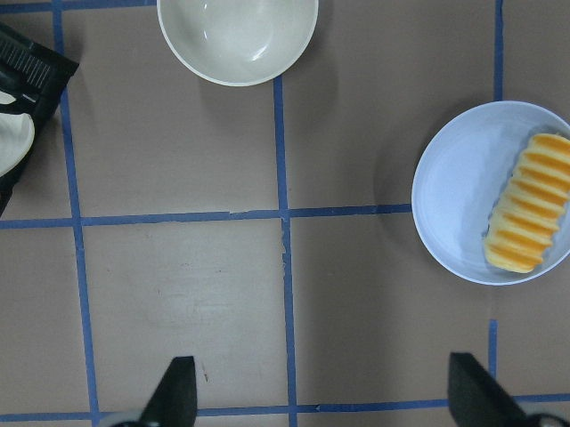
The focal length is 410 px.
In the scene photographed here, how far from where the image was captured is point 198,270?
18.97 inches

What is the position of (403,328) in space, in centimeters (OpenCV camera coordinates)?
(13.8, 13.5, 48.9)

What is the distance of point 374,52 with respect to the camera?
1.489 ft

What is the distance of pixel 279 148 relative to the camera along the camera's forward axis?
0.466 metres

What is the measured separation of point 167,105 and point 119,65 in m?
0.068

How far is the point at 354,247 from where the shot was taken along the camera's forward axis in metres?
0.479

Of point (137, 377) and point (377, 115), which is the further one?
point (137, 377)

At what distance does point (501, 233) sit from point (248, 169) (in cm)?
28.4

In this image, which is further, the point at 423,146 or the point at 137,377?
the point at 137,377

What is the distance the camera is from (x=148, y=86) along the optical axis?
1.507 ft

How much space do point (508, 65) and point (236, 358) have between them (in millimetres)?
458

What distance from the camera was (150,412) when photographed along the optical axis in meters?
0.111

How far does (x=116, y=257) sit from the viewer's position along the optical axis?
0.480m

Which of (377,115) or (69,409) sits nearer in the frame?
(377,115)

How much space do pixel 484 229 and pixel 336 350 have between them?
22.2 centimetres

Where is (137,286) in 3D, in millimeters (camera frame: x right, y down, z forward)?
(-175, 83, 484)

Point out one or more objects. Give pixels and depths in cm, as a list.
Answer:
- plate [450, 191]: 46.8 cm
- bread [530, 216]: 43.1 cm

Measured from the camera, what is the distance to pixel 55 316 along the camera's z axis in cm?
48.8
